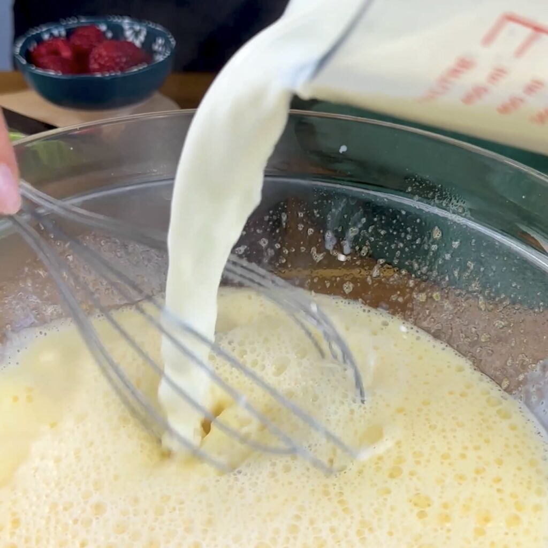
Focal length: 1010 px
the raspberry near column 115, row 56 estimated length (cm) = 3
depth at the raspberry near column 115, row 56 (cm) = 56
